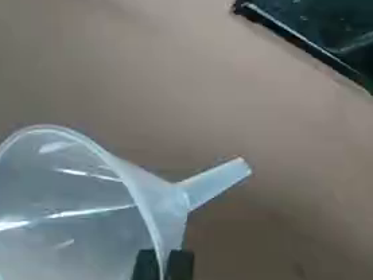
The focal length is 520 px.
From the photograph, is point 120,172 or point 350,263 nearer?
point 120,172

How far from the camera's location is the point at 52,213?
0.231m

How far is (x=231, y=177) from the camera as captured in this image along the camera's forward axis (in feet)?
0.888

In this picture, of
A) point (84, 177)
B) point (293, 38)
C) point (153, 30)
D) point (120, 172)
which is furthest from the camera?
point (293, 38)

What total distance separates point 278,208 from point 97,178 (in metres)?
0.337

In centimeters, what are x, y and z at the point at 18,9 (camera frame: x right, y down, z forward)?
(-15.6, -12.1, 47.9)

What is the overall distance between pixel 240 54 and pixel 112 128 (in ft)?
0.497

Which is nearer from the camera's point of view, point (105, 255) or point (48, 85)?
point (105, 255)

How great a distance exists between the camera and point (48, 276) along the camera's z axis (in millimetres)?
238

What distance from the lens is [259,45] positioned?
54.0cm

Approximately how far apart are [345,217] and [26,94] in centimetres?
34.7

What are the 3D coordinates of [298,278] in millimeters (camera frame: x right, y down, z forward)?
(114, 140, 539)

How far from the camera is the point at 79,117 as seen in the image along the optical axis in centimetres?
49.0

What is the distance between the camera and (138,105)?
50.4 centimetres

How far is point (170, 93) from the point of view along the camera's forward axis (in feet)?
1.683

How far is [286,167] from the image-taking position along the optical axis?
541 millimetres

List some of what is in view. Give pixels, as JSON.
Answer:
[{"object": "glass funnel", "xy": [65, 210]}]

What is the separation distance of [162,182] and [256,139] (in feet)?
1.108
